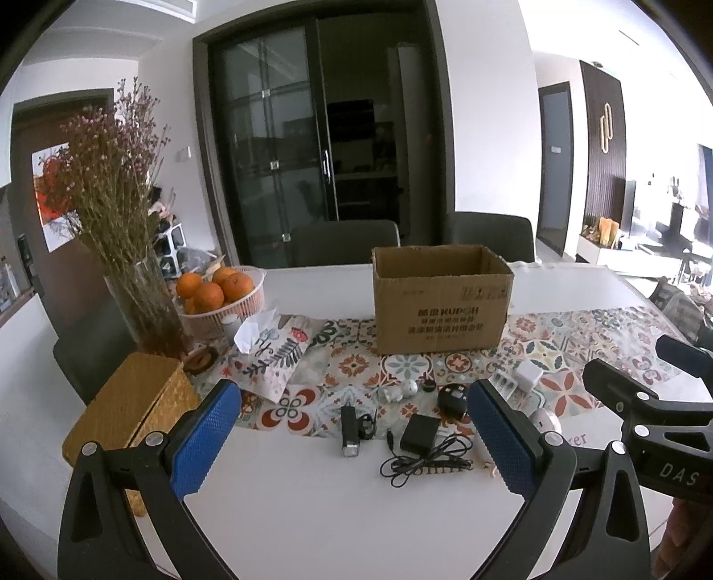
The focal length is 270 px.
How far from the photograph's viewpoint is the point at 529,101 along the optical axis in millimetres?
1052

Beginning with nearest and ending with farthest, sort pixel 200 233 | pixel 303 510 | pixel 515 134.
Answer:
pixel 303 510 < pixel 515 134 < pixel 200 233

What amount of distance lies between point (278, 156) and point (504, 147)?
139.8 cm

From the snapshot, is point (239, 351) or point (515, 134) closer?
point (239, 351)

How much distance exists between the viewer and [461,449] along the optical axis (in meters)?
0.306

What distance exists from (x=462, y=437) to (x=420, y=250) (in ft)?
1.159

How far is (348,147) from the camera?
5.199 feet

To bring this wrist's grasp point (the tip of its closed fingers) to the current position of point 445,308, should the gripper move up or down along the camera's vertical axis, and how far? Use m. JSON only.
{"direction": "up", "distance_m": 0.027}

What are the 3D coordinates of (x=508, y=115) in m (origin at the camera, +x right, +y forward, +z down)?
(0.913, 1.135, -1.106)

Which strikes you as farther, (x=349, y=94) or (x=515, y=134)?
(x=349, y=94)

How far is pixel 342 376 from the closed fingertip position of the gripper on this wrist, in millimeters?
334

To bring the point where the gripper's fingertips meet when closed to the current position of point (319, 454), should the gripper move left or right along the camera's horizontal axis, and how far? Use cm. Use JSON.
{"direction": "left", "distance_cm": 4.6}

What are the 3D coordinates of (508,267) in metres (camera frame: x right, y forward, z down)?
(0.266, 0.415, -0.062)

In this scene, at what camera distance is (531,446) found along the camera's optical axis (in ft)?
0.199

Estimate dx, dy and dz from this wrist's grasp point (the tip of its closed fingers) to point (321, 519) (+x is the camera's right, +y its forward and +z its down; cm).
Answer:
(-3.7, 11.6, 21.8)

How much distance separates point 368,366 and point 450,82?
1.568m

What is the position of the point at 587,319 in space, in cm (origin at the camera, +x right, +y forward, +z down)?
(57.4, 48.9, 3.8)

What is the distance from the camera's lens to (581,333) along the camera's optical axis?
45.2cm

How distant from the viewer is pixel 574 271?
0.700 metres

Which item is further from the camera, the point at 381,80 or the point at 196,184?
the point at 196,184

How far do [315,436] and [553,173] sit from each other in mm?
4247

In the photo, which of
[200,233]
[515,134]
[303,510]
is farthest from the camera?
[200,233]

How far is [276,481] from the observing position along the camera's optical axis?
292 millimetres

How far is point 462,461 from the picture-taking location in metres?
0.279

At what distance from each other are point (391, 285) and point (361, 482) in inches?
11.02

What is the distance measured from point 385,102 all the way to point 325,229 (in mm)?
1181

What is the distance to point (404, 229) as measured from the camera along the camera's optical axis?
1843 mm
